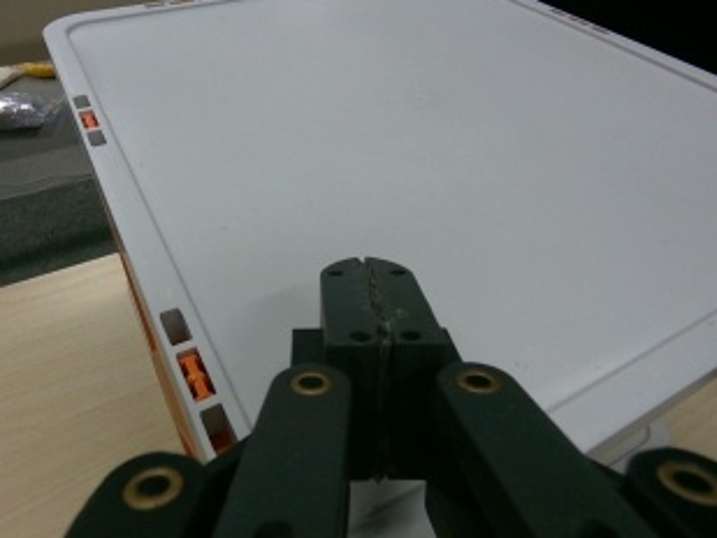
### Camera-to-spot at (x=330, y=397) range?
Approx. 6.6 cm

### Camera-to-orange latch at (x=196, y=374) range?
Approx. 9.9 cm

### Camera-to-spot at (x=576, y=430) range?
Approx. 9.0 cm

